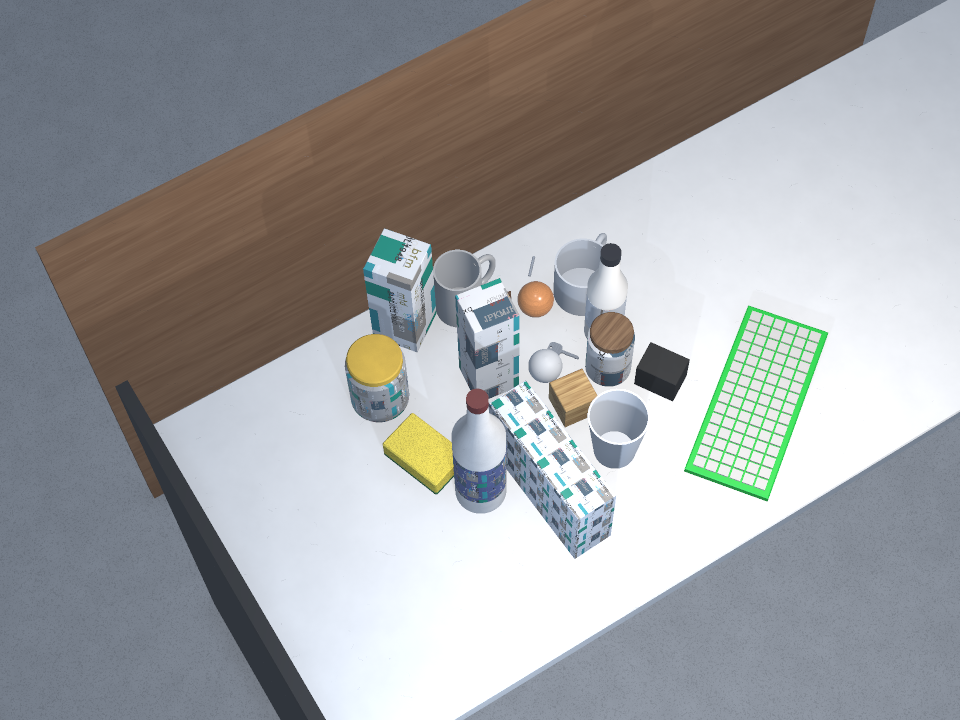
**Question:** How far away does the bottle seen at (479,456) sit from the point where this was shot?
**Answer:** Around 2.30 metres.

**Question:** Distance from the sponge seen at (421,453) to the box seen at (661,371)?
**Answer:** Around 0.38 metres.

**Question:** Now find how far point (668,362) is from the bottle seen at (479,456).
**Answer:** Around 0.38 metres.

**Question:** More than 5 metres between the camera and the box seen at (661,371)?
**Answer:** No.

**Question:** From point (622,505), how far is point (389,161)?
**Answer:** Around 0.77 metres.

**Question:** camera to the sponge seen at (421,453) distance pls
**Answer:** Around 2.47 metres.

**Question:** Which is closest to the camera between point (622,505) and point (259,284)?
**Answer:** Point (622,505).

**Question:** From where this photo was taken, how far away is point (739,364)?
**Answer:** Around 2.56 metres.

